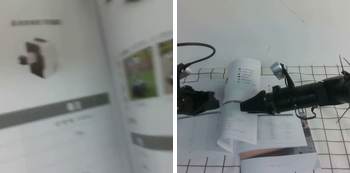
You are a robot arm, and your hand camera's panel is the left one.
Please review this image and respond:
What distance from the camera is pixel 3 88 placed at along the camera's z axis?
0.188 m

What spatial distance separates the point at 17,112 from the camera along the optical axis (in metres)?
0.189

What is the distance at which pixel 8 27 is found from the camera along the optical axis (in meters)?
0.195

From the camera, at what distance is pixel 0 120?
0.184 meters

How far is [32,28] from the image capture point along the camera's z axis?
0.666 ft

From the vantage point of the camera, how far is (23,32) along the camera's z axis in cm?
20.0
